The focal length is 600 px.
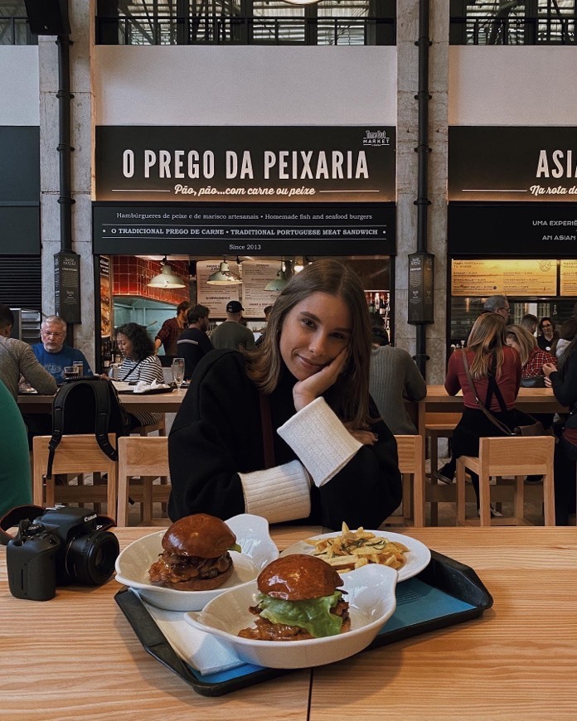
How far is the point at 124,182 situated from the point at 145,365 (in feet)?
9.76

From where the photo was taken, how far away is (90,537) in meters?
1.20

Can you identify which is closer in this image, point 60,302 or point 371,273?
point 60,302

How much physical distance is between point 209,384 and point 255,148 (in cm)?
631

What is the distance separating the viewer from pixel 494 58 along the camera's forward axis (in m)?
7.35

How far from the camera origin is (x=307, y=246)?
7.43m

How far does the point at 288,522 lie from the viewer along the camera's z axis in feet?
5.52

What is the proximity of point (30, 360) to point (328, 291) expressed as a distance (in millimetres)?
3703

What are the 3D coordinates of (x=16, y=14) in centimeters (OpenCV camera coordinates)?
(-347, -442, 767)

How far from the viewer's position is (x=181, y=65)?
7.35 meters

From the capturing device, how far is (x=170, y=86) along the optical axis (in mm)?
7348

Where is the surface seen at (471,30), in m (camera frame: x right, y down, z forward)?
(2.32, -4.19, 7.62)

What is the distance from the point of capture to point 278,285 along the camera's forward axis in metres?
9.10

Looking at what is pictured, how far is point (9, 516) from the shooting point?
1.45 meters

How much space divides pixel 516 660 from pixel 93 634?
68 cm

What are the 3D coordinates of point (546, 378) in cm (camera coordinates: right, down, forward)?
(224, 15, 521)

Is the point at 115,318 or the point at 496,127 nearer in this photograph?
the point at 496,127

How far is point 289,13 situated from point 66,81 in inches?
115

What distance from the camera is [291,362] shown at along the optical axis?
1755 mm

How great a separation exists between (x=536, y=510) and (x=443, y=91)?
5035 mm

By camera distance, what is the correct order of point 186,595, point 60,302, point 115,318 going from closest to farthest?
point 186,595
point 60,302
point 115,318

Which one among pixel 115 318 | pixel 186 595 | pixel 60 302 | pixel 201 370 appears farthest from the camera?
pixel 115 318

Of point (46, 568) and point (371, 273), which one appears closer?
point (46, 568)
